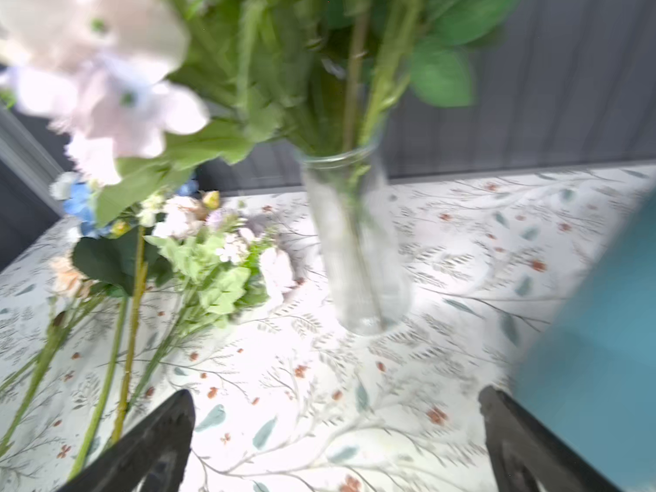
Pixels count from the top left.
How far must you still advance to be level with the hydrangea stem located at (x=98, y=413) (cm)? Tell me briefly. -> Around 13.9cm to go.
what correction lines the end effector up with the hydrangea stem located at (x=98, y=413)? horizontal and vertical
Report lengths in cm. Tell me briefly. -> That's 26.3cm to the left and 20.7cm down.
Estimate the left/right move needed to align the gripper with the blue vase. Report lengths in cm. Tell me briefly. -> Roughly 14.1cm to the right for the blue vase.
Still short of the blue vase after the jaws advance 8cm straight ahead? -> no
